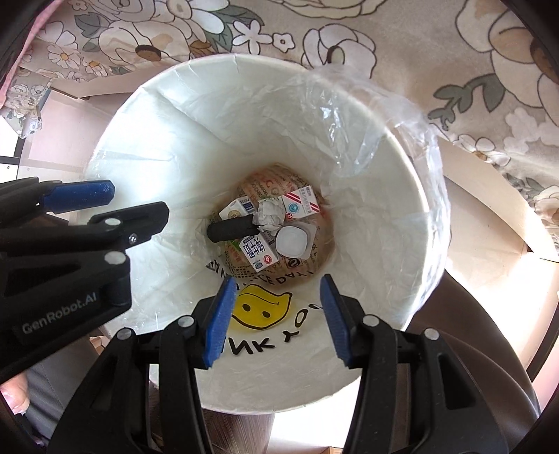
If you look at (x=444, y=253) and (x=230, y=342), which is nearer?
(x=444, y=253)

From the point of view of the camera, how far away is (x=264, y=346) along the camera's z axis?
0.191 m

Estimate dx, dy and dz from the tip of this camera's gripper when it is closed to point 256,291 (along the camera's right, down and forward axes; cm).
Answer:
(-3.0, 5.1, 16.4)

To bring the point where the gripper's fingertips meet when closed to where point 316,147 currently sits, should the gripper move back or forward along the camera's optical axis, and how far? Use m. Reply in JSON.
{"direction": "forward", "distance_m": 0.034}

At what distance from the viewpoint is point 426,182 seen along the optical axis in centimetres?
8.2

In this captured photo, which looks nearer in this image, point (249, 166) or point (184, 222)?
point (184, 222)

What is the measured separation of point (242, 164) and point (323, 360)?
0.275 meters

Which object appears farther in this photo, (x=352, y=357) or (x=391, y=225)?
(x=391, y=225)

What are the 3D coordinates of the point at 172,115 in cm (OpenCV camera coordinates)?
(-9.2, -9.9, 15.3)

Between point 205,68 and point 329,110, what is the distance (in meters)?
0.087

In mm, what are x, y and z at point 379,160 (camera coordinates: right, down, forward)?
(51, -34, 95)

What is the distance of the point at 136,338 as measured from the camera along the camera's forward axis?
64 millimetres

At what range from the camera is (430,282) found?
0.083m

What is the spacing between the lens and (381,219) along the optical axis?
12.9 cm

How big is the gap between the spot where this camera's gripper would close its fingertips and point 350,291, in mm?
77

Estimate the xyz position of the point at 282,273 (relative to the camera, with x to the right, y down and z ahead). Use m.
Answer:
(0.009, 0.074, 0.354)

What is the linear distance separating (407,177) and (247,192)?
0.311m

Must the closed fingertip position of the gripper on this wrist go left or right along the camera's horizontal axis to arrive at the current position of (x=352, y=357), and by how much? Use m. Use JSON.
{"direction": "right", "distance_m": 0.026}

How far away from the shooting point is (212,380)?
5.58 inches

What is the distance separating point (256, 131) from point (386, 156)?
0.150 meters

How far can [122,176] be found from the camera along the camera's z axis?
15.6cm

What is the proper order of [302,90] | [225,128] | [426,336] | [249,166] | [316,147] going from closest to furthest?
[426,336] → [302,90] → [316,147] → [225,128] → [249,166]

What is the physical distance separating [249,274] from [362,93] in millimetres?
323

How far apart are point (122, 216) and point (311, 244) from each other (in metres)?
0.288

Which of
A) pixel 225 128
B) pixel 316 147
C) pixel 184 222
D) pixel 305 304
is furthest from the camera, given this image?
pixel 184 222

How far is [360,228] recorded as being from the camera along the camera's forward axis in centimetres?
18.3

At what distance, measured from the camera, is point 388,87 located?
9.3cm
